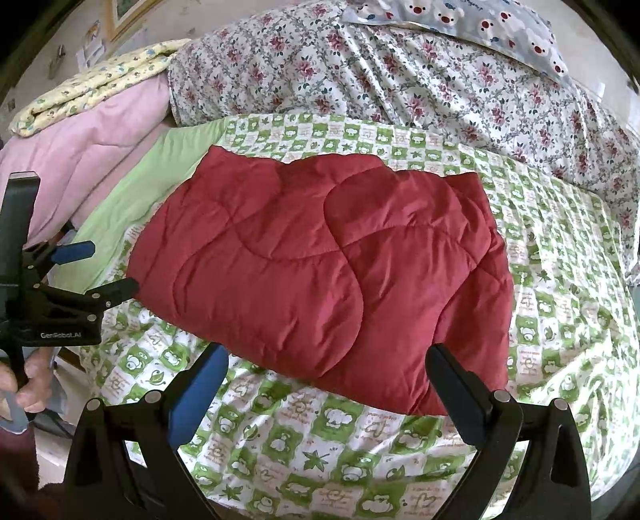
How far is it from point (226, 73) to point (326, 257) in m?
0.67

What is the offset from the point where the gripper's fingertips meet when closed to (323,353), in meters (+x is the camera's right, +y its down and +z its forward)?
(-0.002, 0.026, 0.058)

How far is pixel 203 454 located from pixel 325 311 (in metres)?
0.24

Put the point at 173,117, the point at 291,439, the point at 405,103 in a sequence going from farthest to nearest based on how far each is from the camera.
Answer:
the point at 173,117 → the point at 405,103 → the point at 291,439

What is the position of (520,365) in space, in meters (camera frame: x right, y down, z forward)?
(0.221, 0.103, 0.198)

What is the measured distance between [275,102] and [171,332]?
61.0cm

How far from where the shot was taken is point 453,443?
0.542 feet

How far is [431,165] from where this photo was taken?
456 mm

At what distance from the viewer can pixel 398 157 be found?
48.8 cm

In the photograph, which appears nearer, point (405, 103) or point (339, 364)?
point (339, 364)

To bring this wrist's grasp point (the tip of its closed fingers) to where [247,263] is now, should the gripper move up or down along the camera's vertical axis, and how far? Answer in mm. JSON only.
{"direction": "up", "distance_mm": 46}

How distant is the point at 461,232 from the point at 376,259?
4.01 inches

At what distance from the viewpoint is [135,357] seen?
0.24 m

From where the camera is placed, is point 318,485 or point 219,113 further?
point 219,113

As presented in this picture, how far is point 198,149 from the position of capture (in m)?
0.62

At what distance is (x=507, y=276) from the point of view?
0.20 m

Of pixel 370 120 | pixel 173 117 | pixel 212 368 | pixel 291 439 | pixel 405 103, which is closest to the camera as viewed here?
pixel 212 368

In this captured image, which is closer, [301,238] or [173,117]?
[301,238]

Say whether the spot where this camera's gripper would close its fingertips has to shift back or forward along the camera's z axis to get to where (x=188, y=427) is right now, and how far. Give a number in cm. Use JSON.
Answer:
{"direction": "back", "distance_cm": 6.5}

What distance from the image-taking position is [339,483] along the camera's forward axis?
0.17 metres

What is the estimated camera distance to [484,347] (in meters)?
0.16

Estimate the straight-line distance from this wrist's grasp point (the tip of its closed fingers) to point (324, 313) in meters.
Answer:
0.07

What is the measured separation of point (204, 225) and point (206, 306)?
10.9 centimetres

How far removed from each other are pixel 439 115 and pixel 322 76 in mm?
295

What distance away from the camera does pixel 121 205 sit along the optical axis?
0.51 m

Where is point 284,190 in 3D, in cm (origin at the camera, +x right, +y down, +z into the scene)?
(-5.0, -10.4, 29.0)

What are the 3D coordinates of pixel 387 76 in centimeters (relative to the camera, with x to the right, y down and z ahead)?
(14.4, -44.9, 41.3)
